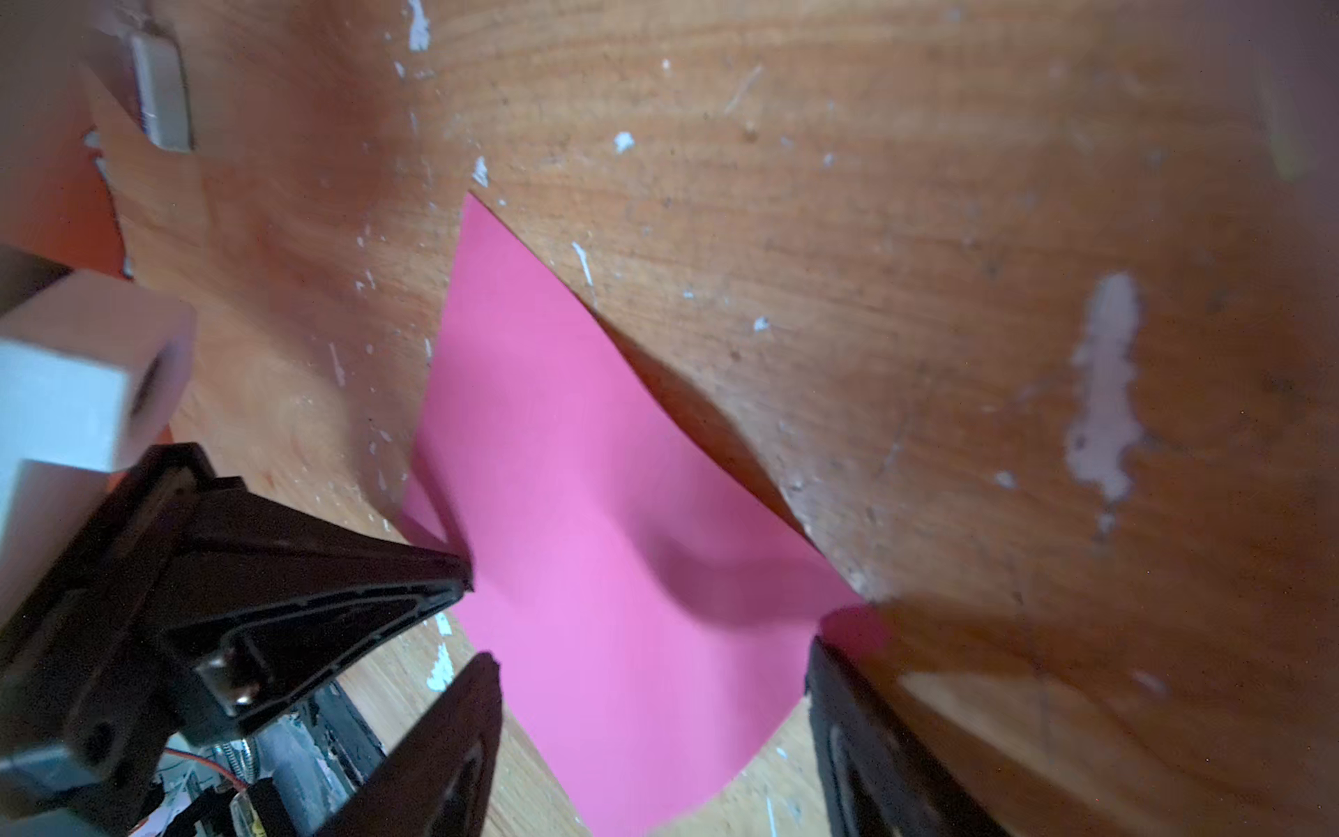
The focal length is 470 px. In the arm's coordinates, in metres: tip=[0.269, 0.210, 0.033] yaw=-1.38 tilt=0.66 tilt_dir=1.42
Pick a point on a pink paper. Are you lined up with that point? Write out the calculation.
Pink paper: at (648, 602)
Going straight down, the gripper lands at: (710, 621)
Error right in the picture ≈ -0.018 m
Error up in the picture ≈ -0.004 m
Picture right, in the arm's axes = (cos(yaw), sin(yaw)) = (cos(-1.38), sin(-1.38)) = (0.190, -0.982)
Picture up, in the arm's axes = (-sin(yaw), cos(yaw)) = (0.982, 0.190)
Move = error right · picture right + error up · picture up = -0.018 · (0.190, -0.982) + (-0.004) · (0.982, 0.190) = (-0.007, 0.017) m
Target = tip + move = (0.269, 0.210) + (-0.007, 0.017) = (0.262, 0.227) m
Length of the move = √((-0.007)² + 0.017²) = 0.018 m
Lined up (within 0.02 m)? 0.018 < 0.02, so yes
